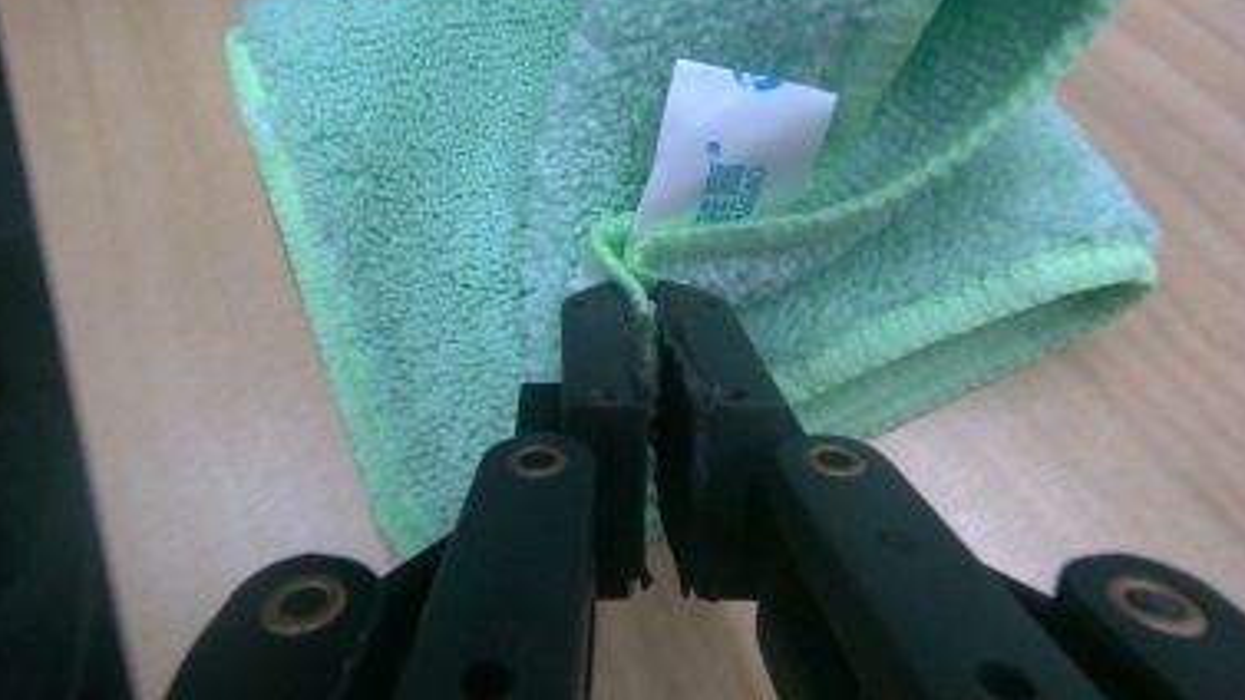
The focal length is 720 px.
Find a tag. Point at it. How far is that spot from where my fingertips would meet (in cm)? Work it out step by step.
Where the fingertips would meet: pixel (633, 345), depth ≈ 11.2 cm
Tag: pixel (738, 143), depth ≈ 9.4 cm
Forward = object depth − fingertip depth = 9.4 − 11.2 = -1.8 cm
Right of the fingertips ≈ 1.2 cm
Down from the fingertips ≈ -2.7 cm
Distance = √(forward² + right² + down²) = √((-1.8)² + 1.2² + (-2.7)²) = 3.5 cm
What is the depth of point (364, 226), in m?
0.11
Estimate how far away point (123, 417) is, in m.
0.14
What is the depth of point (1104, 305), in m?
0.11
